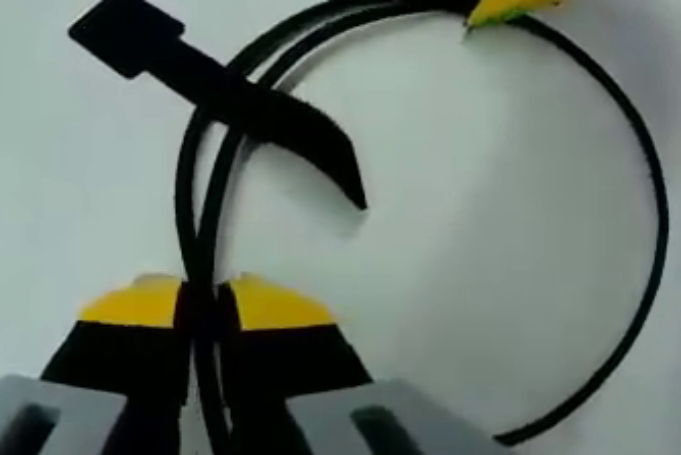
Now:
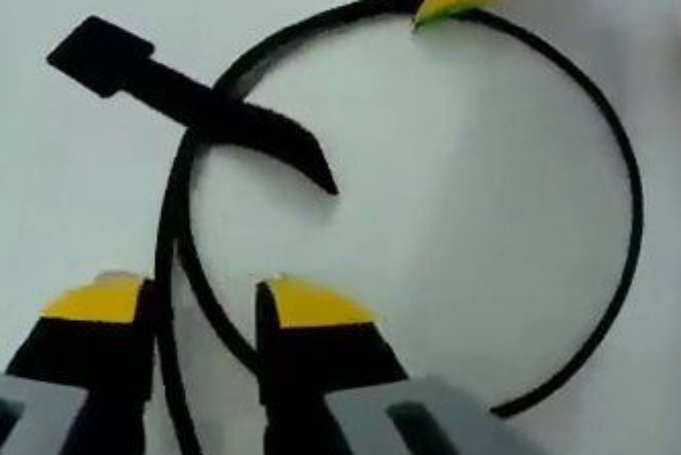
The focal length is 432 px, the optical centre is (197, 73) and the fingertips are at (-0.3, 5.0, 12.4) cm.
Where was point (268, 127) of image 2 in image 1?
[301, 122]
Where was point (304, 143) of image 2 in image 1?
[337, 142]
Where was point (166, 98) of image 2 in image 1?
[194, 84]
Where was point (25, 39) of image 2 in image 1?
[48, 8]
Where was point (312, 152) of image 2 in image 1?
[344, 152]
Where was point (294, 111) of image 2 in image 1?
[331, 106]
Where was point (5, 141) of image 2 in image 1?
[20, 118]
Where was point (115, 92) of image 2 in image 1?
[139, 73]
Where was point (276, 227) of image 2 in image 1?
[300, 230]
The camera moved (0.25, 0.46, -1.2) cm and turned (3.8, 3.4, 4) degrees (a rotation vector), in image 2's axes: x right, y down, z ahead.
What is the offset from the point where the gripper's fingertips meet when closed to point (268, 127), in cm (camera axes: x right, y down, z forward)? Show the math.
Match in image 1: (301, 122)
Lens distortion: small
Corrected for the turn = (301, 122) rotated by (-3.8, -3.4, -4) degrees = (279, 144)
Disparity in y = 144 − 127 = 17 px
Pixels from centre = 144 − 73 = 71 px
Depth = (focal length × move down − pixels from centre × move ahead) / disparity = (432 × 0.46 − 71 × (-1.2)) / 17 = (198.72 − (-85.2)) / 17 = 283.92 / 17 = 16.7 cm
Right of the camera = (x − centre x) × depth / focal length = (268 − 197) × 16.7 / 432 = 2.7 cm
Down from the camera = (y − centre y) × depth / focal length = (127 − 73) × 16.7 / 432 = 2.1 cm
From the fingertips = (right, down, depth) − fingertips = (2.7, 2.1, 16.7) − (-0.3, 5.0, 12.4) = (3.0, -2.9, 4.3) cm
Would the fingertips close on that exact spot? no
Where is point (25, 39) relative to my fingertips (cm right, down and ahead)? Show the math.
Match in image 1: (48, 8)
Lens distortion: small
Corrected for the turn = (48, 8) rotated by (-3.8, -3.4, -4) degrees = (17, 47)
Disparity in x = 17 − 25 = -8 px, too small to triangulate
Depth ≈ 21.2 cm
Right of the camera ≈ -9.0 cm
Down from the camera ≈ -1.8 cm
From the fingertips = (right, down, depth) − fingertips = (-9.0, -1.8, 21.2) − (-0.3, 5.0, 12.4) = (-8.7, -6.8, 8.8) cm
Would the fingertips close on that exact spot? no
